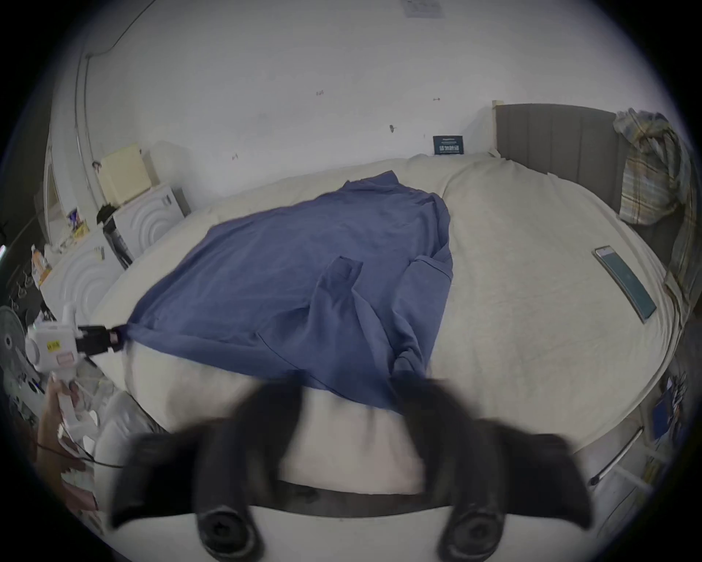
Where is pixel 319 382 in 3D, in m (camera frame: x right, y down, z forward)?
(-0.027, 0.087, 0.163)

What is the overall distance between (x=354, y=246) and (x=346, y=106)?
1045 mm

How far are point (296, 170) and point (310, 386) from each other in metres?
1.260

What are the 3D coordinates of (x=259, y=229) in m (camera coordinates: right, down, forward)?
(-0.217, -0.121, 0.452)

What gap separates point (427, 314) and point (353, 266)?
119mm

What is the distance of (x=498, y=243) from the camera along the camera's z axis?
0.844 feet

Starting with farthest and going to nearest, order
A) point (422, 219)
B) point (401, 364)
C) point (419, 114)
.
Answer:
point (419, 114)
point (422, 219)
point (401, 364)

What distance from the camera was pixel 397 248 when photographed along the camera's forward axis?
11.07 inches

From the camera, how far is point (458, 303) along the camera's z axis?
0.200 meters

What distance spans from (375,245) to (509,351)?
0.221 m

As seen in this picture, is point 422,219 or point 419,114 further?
point 419,114

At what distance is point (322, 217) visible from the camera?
1.382 ft

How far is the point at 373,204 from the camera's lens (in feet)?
1.379

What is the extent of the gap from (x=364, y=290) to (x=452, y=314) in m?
0.097

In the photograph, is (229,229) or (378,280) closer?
(378,280)

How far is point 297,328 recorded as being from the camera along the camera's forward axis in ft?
0.684

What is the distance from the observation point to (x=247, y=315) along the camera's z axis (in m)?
0.241

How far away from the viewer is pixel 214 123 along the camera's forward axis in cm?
91.0

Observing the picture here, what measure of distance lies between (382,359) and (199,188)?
1772mm

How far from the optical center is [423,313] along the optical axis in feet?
0.594

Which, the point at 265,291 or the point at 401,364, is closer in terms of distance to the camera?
the point at 401,364

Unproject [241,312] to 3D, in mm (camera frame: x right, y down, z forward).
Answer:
(-144, 41, 247)

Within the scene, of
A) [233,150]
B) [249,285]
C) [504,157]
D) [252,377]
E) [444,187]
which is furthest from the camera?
[233,150]
